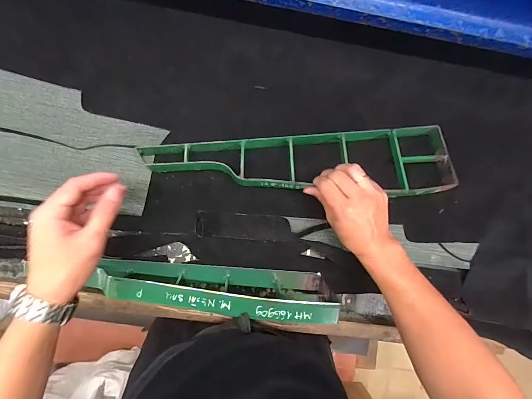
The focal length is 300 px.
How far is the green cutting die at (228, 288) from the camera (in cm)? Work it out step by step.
Edge pixels: (85, 283), (339, 302)
Actual span: about 39.4 cm
Span in pixels = sqrt((339 - 85)^2 + (302 - 283)^2) = 255 px
Depth = focal length * actual span / span in pixels = 300 * 39.4 / 255 = 46.4 cm
